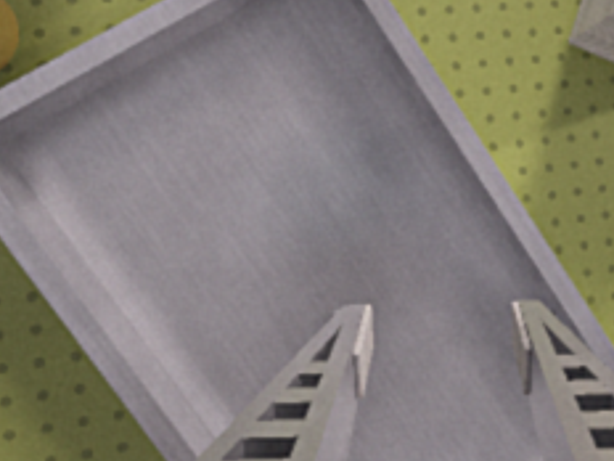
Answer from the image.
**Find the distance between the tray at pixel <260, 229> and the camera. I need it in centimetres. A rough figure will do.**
About 21 centimetres from the camera.

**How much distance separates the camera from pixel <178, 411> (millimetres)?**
Roughly 210 millimetres.

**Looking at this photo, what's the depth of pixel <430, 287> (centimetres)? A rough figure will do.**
Looks like 21 centimetres.

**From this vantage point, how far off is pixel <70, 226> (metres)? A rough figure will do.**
Approximately 0.22 metres.

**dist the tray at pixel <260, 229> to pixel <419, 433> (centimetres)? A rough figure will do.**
Looks like 10 centimetres.

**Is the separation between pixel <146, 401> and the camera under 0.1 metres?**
no

